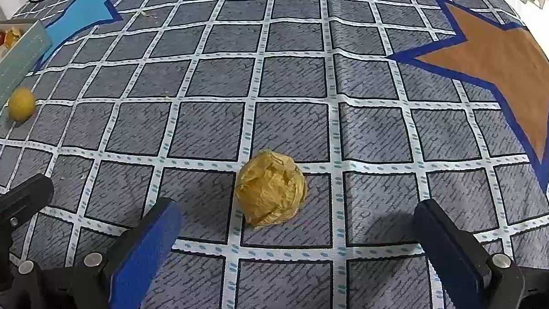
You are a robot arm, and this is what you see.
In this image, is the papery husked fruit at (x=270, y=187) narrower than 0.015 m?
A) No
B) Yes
A
